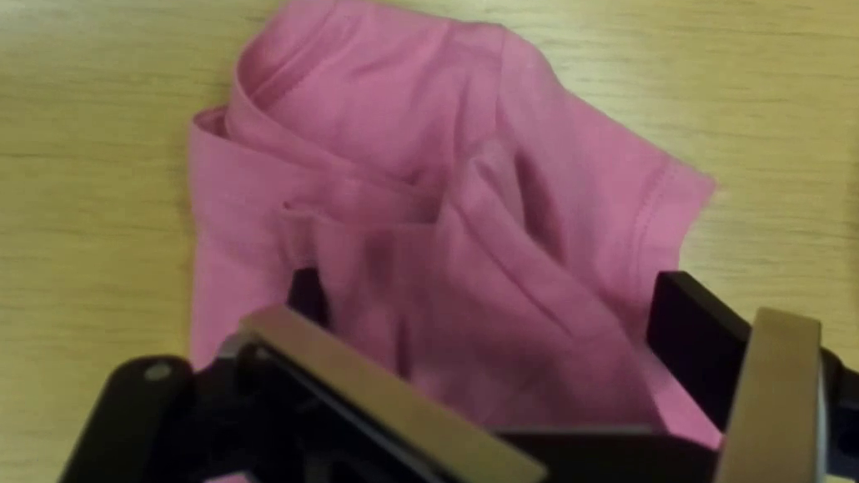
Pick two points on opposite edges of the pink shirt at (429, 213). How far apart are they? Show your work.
Physical span ≈ 14.8 cm
Edge pixels: (190, 168), (677, 261)
Apparent span = sqrt((677 - 190)^2 + (261 - 168)^2) = 496 px
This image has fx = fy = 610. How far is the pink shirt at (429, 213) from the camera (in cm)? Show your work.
Distance from the camera = focal length * physical span / apparent span = 610 * 14.8 / 496 = 18.2 cm
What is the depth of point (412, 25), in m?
0.18
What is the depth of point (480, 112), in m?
0.17
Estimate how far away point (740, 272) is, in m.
0.20
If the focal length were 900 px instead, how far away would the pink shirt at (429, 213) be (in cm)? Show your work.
Distance from the camera = focal length * physical span / apparent span = 900 * 14.8 / 496 = 26.9 cm
